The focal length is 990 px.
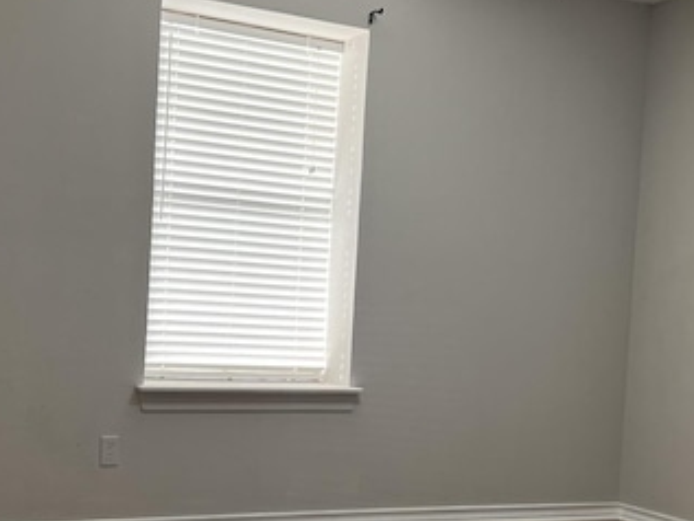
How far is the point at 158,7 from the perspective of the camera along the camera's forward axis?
4.01m

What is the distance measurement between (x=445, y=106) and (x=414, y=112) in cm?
17

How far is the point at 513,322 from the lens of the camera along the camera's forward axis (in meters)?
4.79

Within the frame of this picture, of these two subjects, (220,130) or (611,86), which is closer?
(220,130)

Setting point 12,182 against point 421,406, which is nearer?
point 12,182

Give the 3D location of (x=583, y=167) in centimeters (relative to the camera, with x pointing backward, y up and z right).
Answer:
(-499, 46, 118)

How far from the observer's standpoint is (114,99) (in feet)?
12.8

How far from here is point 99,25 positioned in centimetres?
389

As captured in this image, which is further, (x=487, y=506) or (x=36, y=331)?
(x=487, y=506)

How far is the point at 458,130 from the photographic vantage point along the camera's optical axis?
467 centimetres

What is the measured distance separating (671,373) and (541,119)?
54.7 inches

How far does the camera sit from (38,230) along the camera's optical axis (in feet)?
12.4

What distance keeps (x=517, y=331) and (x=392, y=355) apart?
70cm

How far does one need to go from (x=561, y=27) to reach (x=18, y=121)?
8.73 ft

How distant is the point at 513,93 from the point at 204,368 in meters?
1.99

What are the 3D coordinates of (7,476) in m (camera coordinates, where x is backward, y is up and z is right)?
(-3.69, -0.82, -1.29)

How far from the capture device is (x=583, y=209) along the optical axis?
16.4 ft

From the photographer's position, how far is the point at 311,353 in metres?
4.44

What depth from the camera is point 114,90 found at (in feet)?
12.8

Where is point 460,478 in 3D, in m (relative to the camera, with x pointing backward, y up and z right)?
(-4.64, -1.03, 0.54)

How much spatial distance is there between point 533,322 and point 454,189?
78 cm
